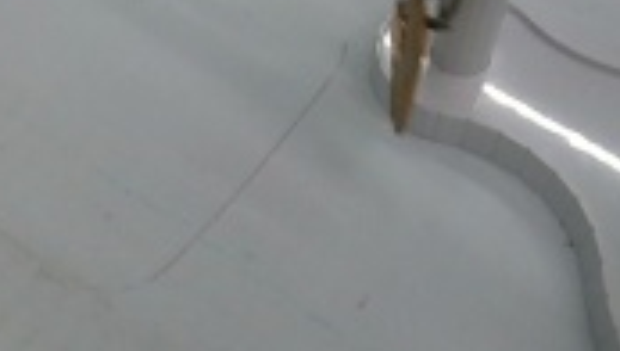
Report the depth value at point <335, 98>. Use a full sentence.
The distance between the lens and point <335, 98> is 28.1 centimetres.
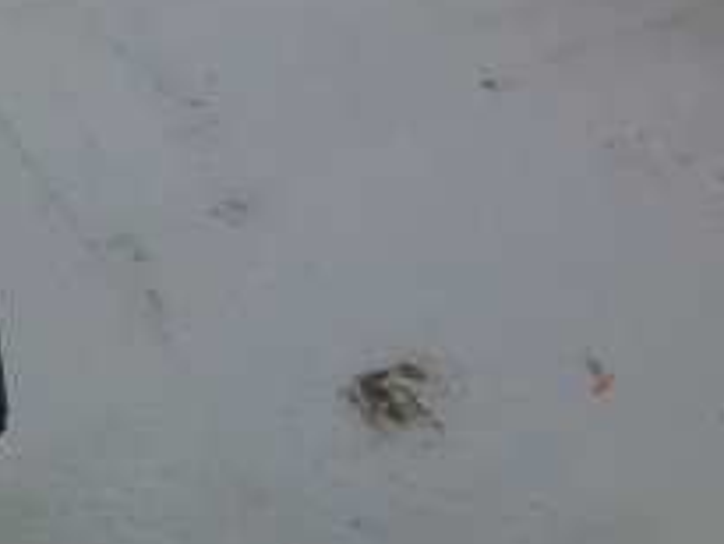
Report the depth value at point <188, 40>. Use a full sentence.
The distance between the lens and point <188, 40> is 28.4 centimetres.
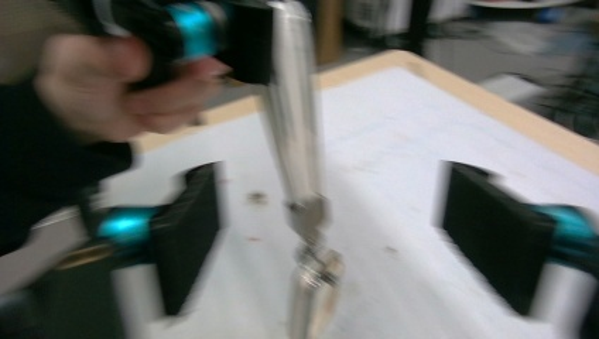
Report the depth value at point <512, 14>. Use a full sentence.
The distance between the lens and point <512, 14> is 232.7 centimetres.
